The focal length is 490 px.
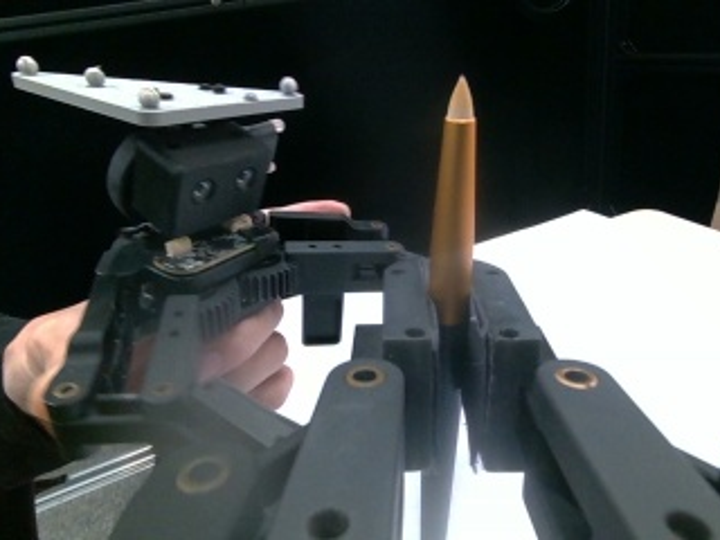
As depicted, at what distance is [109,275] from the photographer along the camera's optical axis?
0.546ft

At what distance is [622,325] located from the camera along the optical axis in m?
0.382

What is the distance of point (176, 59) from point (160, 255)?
1.043 metres

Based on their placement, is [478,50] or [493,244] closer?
[493,244]

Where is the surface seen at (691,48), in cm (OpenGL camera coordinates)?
(80.4, 53.8, -111.6)

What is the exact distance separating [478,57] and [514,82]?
127 mm

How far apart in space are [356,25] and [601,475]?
1.242 metres

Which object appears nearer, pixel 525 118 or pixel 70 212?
pixel 70 212

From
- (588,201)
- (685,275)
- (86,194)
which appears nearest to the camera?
(685,275)

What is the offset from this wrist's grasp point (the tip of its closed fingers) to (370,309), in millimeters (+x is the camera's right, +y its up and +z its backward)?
(-7, -32, -369)

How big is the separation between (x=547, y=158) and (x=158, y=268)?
1.419m

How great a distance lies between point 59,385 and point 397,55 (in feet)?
3.942

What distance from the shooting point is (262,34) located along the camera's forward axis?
109.2 centimetres

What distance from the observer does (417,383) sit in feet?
0.248

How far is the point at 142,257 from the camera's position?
0.175 metres

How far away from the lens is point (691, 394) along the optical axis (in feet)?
0.998

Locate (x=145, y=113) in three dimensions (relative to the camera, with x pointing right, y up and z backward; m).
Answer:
(-0.063, 0.046, -0.148)

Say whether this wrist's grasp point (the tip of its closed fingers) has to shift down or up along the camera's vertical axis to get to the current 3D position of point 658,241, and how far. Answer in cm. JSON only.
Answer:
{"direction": "up", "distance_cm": 3.6}

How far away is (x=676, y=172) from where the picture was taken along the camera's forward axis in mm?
1227

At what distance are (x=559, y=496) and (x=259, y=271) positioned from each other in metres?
0.146

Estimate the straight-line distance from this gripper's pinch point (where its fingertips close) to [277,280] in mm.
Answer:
96

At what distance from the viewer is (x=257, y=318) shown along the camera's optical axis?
0.665 feet

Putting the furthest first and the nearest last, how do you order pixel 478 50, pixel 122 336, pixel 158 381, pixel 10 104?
pixel 478 50 > pixel 10 104 > pixel 122 336 > pixel 158 381

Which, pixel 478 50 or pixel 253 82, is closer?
pixel 253 82

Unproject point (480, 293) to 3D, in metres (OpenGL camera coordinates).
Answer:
(0.022, -0.004, -0.088)

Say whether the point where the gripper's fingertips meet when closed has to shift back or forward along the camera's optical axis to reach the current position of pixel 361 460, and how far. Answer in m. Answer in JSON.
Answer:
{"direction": "back", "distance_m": 0.061}

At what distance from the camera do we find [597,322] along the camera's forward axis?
39.2 cm
